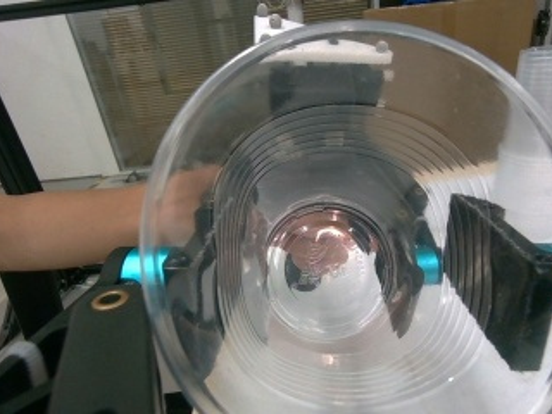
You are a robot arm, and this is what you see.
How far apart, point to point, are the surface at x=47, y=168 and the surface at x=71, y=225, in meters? In the real scene, the surface at x=47, y=168 and the surface at x=71, y=225 are separated by 2.836 m, point to point.
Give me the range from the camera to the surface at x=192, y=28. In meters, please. The surface at x=192, y=28 appears at a camera distance of 2.184 m.
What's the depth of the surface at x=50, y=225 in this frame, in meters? The photo places the surface at x=50, y=225 at a depth of 0.374 m.
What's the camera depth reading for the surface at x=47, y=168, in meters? From the viewpoint of this photo, the surface at x=47, y=168 is 2.802 m away.
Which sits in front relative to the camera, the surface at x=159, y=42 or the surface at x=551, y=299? The nearer to the camera, of the surface at x=159, y=42 and the surface at x=551, y=299, is the surface at x=551, y=299.
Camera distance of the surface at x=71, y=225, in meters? Along the camera's viewing axis, the surface at x=71, y=225 is 0.373 m out.
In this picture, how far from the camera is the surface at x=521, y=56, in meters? From where the picture was taken, the surface at x=521, y=56 is about 0.319 m away.
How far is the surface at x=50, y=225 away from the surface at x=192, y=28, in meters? The segment joining the surface at x=50, y=225 and the surface at x=192, y=28 has a length of 2.104 m.
